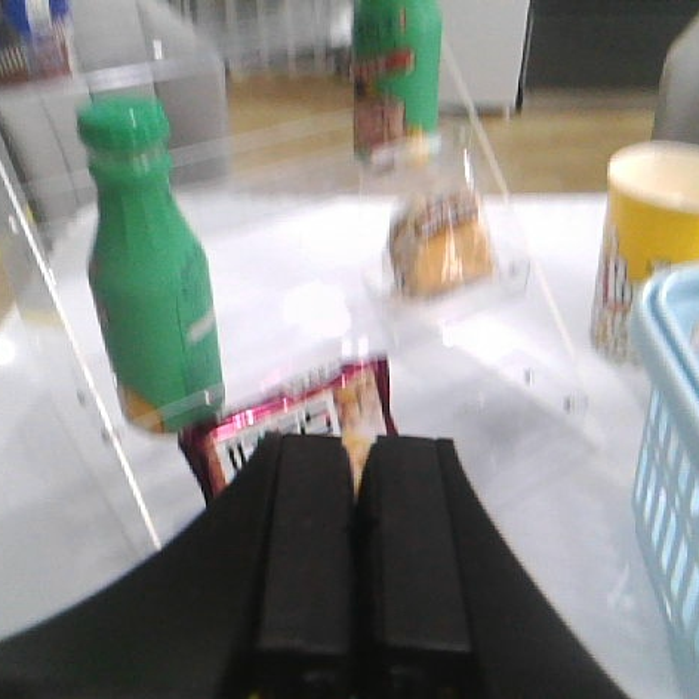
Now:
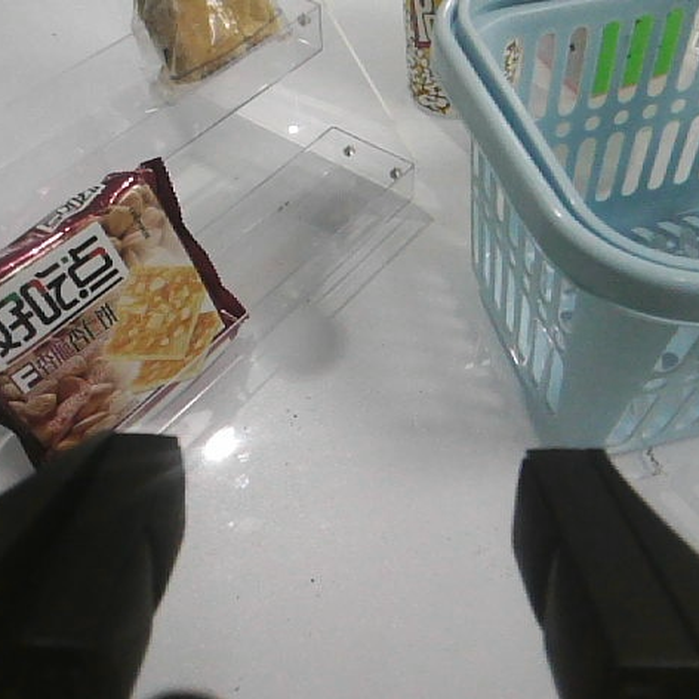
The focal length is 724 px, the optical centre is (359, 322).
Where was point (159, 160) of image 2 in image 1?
[385, 358]
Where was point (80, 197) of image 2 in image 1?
[320, 373]
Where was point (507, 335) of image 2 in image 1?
[659, 572]
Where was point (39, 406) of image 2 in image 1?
hidden
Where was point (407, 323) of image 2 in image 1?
[562, 542]
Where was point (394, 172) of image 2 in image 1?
[568, 403]
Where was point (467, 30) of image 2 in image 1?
[661, 307]
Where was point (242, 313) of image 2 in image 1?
hidden
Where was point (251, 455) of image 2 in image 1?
hidden
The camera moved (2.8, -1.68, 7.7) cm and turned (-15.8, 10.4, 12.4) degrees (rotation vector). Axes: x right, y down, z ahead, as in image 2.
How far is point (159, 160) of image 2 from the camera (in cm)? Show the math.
In image 1: (385, 358)
Lens distortion: small
With the camera's turn undone = (385, 358) rotated by (15.8, -10.4, -12.4) degrees = (237, 164)
Disparity in x = 237 - 159 = 78 px
Pixels from centre = 237 - 359 = -122 px
Depth = (focal length × move right - pixels from centre × move ahead) / disparity = (724 × 2.8 - (-122) × 7.7) / 78 = (2027.2 - (-939.4)) / 78 = 2966.6 / 78 = 38.0 cm
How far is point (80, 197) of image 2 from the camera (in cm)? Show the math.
In image 1: (320, 373)
Lens distortion: small
With the camera's turn undone = (320, 373) rotated by (15.8, -10.4, -12.4) degrees = (174, 193)
Disparity in x = 174 - 80 = 94 px
Pixels from centre = 174 - 359 = -185 px
Depth = (focal length × move right - pixels from centre × move ahead) / disparity = (724 × 2.8 - (-185) × 7.7) / 94 = (2027.2 - (-1424.5)) / 94 = 3451.7 / 94 = 36.7 cm
